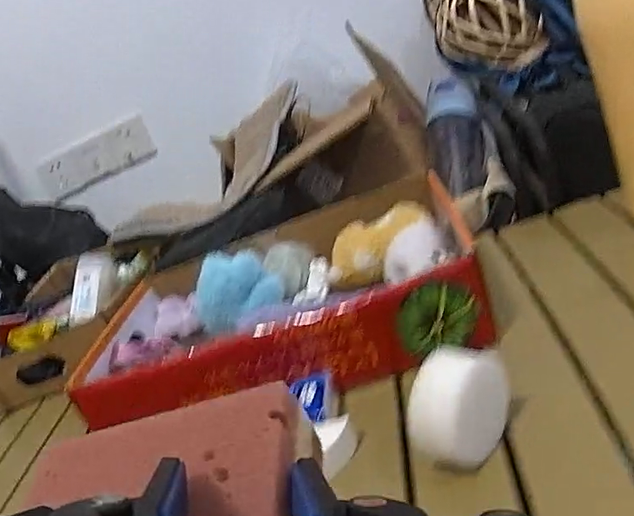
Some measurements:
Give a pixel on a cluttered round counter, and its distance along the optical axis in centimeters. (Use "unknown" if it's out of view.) unknown
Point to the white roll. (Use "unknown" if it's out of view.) (457, 407)
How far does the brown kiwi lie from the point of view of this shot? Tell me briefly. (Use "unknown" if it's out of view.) unknown
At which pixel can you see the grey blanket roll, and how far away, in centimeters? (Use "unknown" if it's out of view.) unknown
